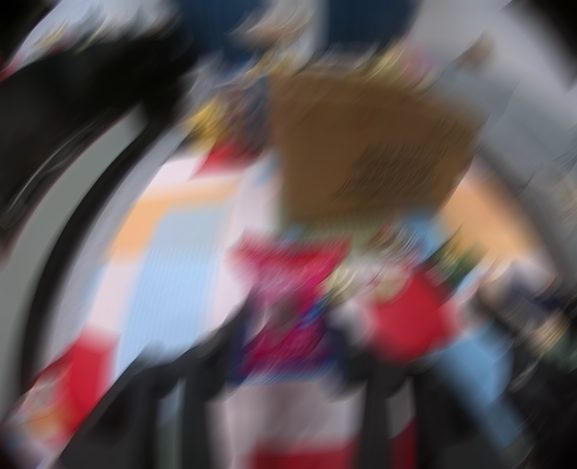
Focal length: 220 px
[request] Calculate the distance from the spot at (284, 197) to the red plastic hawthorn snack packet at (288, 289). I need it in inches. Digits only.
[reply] 5
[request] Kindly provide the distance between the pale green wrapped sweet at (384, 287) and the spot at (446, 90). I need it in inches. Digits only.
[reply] 90
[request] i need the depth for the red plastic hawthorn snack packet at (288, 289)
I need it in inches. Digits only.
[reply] 4
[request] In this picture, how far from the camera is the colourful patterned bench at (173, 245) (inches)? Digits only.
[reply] 9
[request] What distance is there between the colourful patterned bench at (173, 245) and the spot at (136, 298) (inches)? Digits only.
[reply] 3
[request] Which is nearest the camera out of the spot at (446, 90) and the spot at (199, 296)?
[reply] spot at (199, 296)
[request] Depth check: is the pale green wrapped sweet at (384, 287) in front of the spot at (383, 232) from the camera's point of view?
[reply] Yes
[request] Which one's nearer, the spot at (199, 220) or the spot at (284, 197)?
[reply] spot at (284, 197)
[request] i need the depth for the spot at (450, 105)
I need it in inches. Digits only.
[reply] 7
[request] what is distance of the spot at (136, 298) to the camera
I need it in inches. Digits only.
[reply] 8
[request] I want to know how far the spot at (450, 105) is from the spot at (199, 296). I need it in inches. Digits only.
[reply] 15
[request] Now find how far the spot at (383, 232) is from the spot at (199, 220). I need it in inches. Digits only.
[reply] 9
